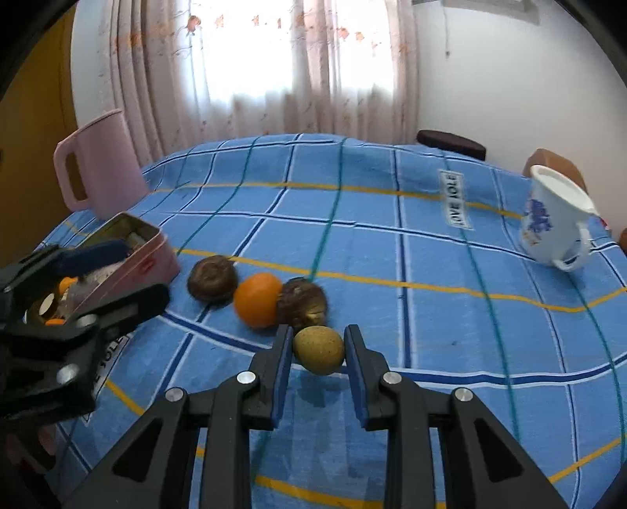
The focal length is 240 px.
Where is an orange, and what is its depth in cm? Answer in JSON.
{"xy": [255, 297], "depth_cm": 15.2}
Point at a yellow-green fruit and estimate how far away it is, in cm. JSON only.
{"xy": [318, 347], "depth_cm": 10.9}
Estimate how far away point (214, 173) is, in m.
0.366
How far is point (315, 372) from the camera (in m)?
0.112
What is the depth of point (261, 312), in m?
0.150
